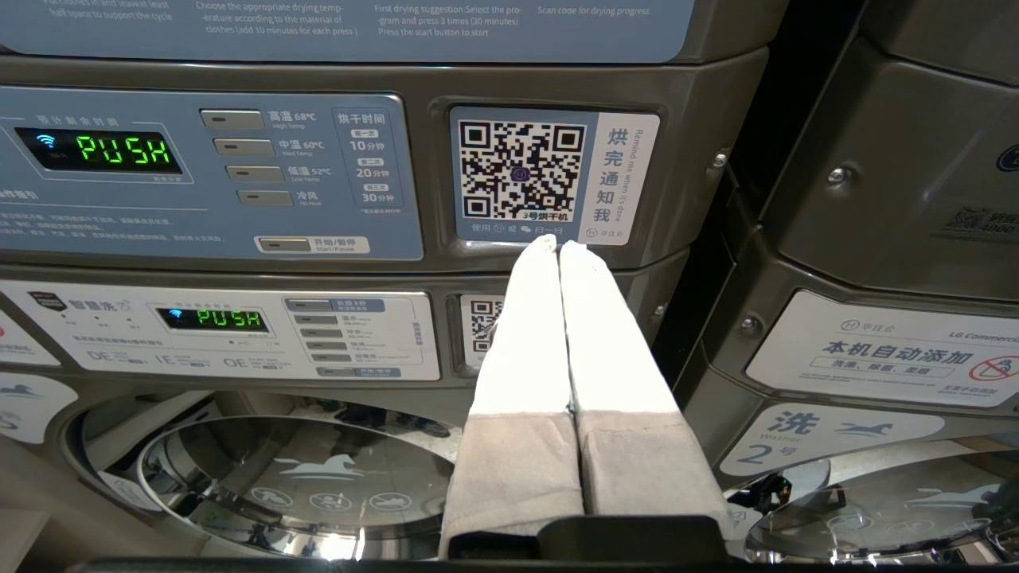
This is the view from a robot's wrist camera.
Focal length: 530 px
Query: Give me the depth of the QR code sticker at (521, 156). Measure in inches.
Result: about 10.2 inches
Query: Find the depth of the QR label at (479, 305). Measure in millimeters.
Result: about 347 millimeters
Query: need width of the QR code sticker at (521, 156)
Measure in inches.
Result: about 2.4 inches
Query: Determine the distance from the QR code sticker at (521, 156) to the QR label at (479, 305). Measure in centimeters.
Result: about 11.9 centimeters
